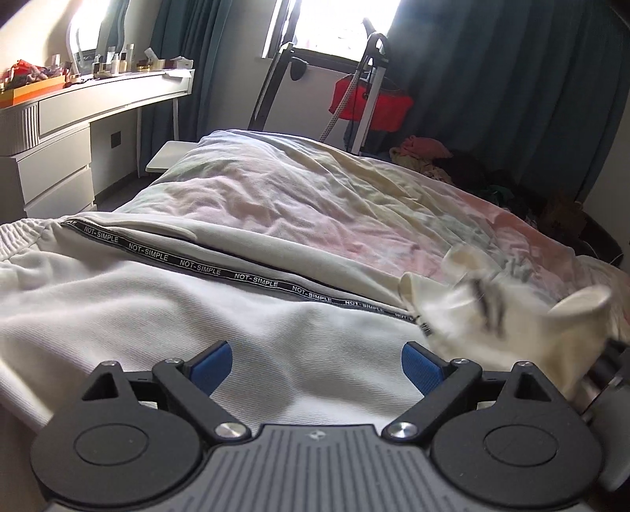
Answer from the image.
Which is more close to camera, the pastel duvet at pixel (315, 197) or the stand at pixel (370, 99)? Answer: The nearer one is the pastel duvet.
